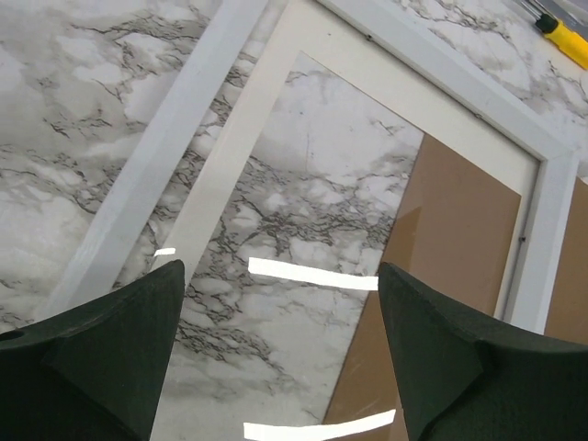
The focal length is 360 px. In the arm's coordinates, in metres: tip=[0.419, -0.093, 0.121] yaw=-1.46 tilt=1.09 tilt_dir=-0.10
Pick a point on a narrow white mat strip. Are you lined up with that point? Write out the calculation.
Narrow white mat strip: pixel (262, 266)
Where the gripper would land, going straight down: (230, 277)
Gap right in the image ~ 0.022 m
Gap up in the image ~ 0.008 m
Image right, in the arm's axes = (cos(yaw), sin(yaw)) = (cos(-1.46), sin(-1.46)) = (0.111, -0.994)
Image up, in the arm's axes = (-sin(yaw), cos(yaw)) = (0.994, 0.111)
Move = gap right * image right + gap up * image up = 0.022 * (0.111, -0.994) + 0.008 * (0.994, 0.111) = (0.010, -0.021) m
Target = tip + move = (0.419, -0.093) + (0.010, -0.021) = (0.429, -0.114) m
Distance to move = sqrt(0.010**2 + (-0.021)**2) = 0.023 m
Lined up (within 0.02 m)? 0.023 >= 0.02, so no
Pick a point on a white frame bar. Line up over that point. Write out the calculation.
White frame bar: pixel (95, 266)
Where the gripper would land, going straight down: (230, 277)
Gap right in the image ~ -0.081 m
Gap up in the image ~ 0.005 m
Image right, in the arm's axes = (cos(yaw), sin(yaw)) = (cos(-1.46), sin(-1.46)) = (0.111, -0.994)
Image up, in the arm's axes = (-sin(yaw), cos(yaw)) = (0.994, 0.111)
Move = gap right * image right + gap up * image up = -0.081 * (0.111, -0.994) + 0.005 * (0.994, 0.111) = (-0.004, 0.081) m
Target = tip + move = (0.419, -0.093) + (-0.004, 0.081) = (0.415, -0.012) m
Distance to move = sqrt((-0.004)**2 + 0.081**2) = 0.081 m
Lined up to begin with (within 0.02 m)? 0.081 >= 0.02, so no
